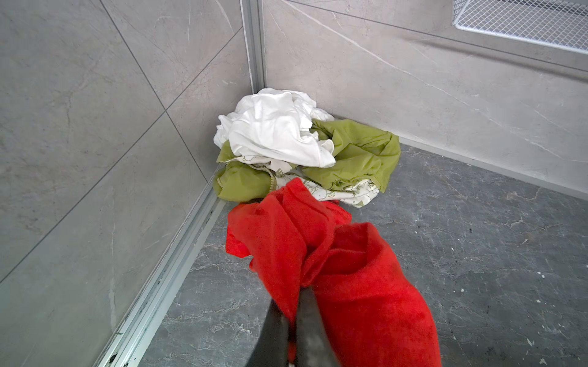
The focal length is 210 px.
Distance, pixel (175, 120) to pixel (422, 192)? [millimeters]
around 526 millimeters
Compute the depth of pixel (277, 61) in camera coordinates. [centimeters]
around 53.0 centimeters
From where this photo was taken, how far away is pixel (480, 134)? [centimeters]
around 49.0 centimeters
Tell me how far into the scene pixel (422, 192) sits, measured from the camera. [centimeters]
around 47.1 centimeters
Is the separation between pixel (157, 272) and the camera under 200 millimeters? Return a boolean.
false
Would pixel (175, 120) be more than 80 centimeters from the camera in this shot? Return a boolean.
false
